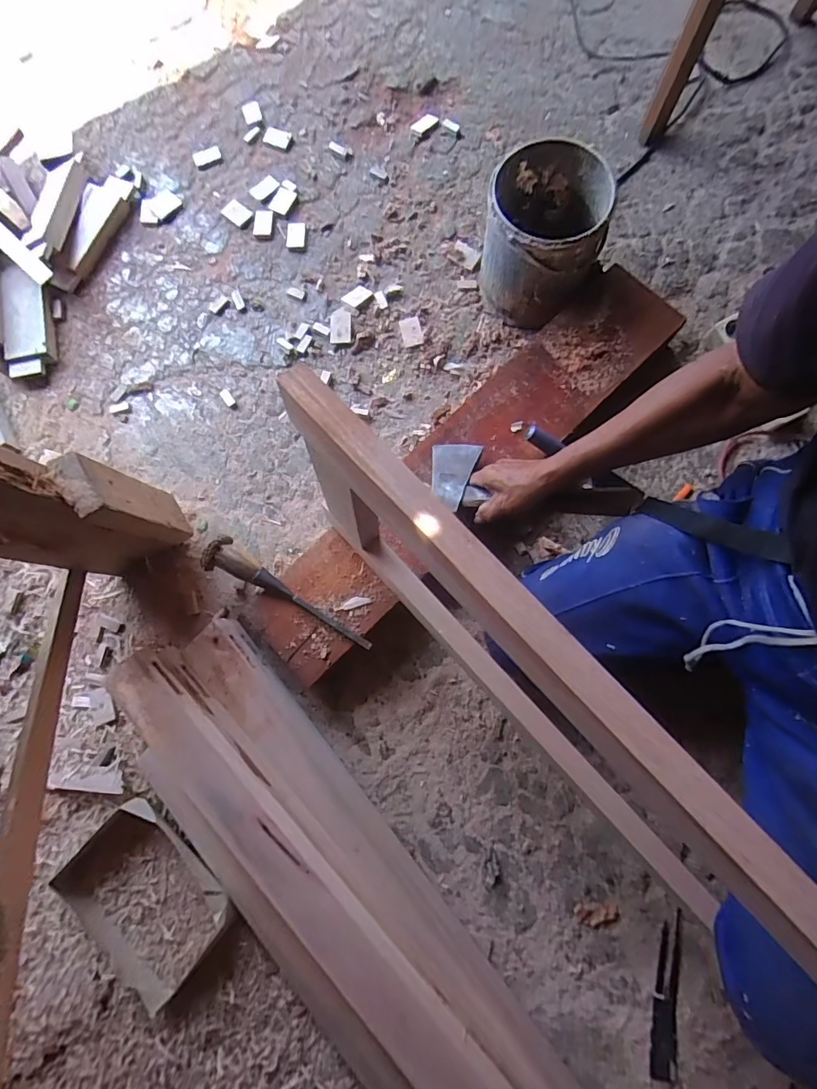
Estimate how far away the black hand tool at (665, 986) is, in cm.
63.6
